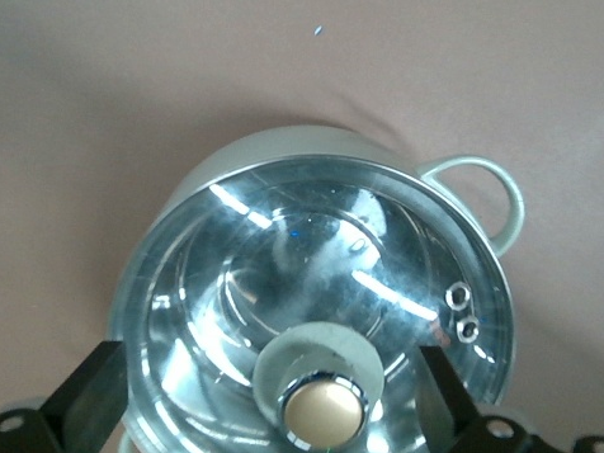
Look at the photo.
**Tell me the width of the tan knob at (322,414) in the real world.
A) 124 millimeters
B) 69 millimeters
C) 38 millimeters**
C)

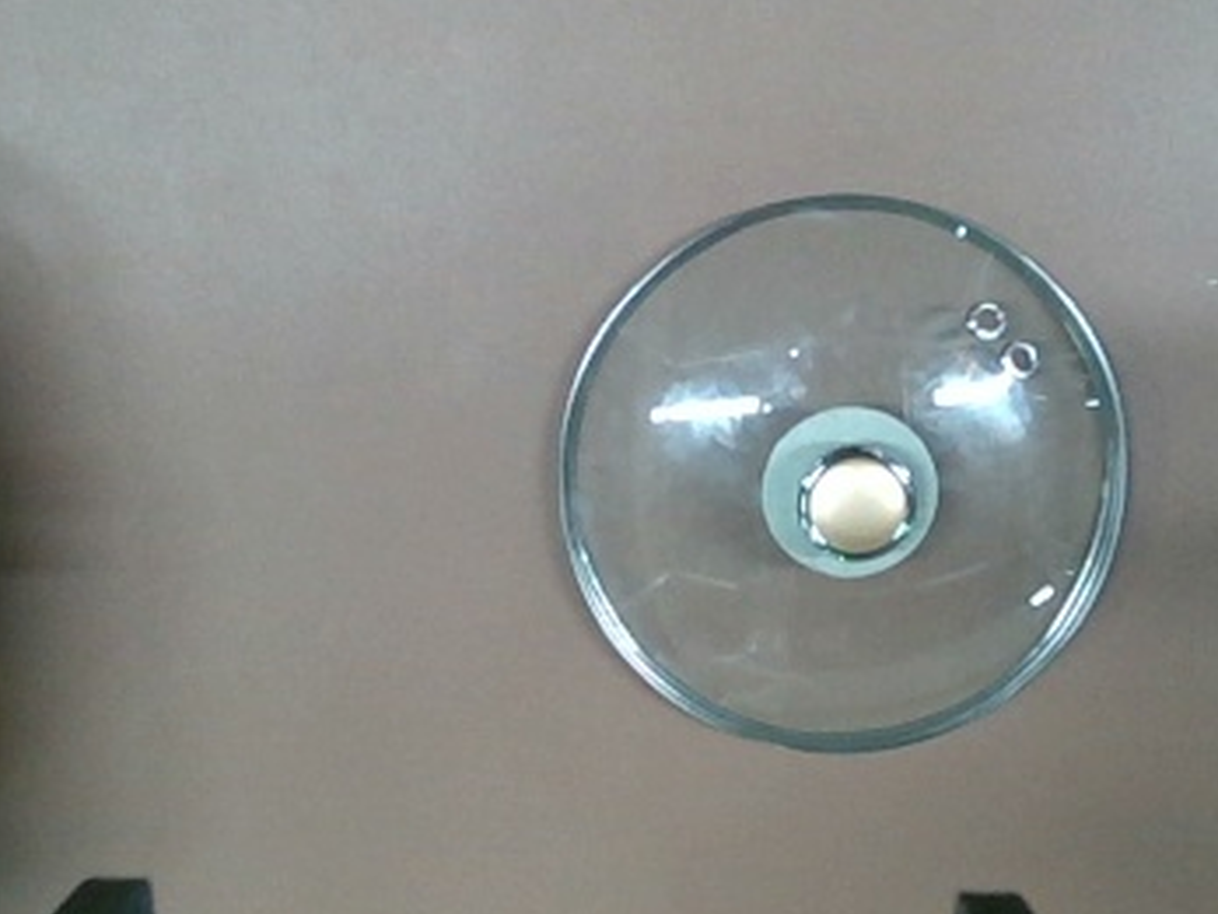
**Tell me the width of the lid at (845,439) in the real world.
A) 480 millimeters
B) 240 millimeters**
B)

